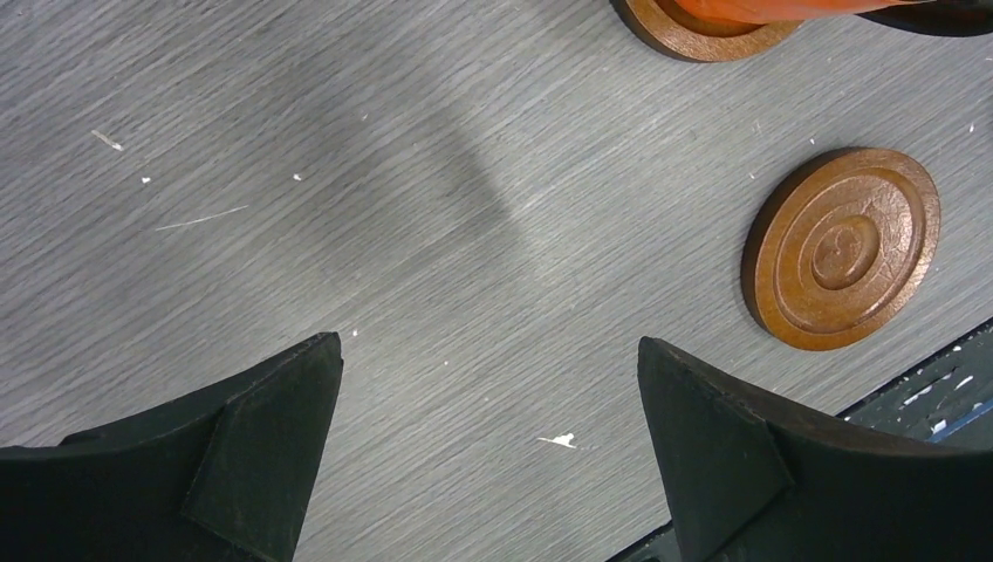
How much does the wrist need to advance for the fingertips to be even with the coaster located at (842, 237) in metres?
0.10
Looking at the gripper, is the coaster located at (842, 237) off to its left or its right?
right
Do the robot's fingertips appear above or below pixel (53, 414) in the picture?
above
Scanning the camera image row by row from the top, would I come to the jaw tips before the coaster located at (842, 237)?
no
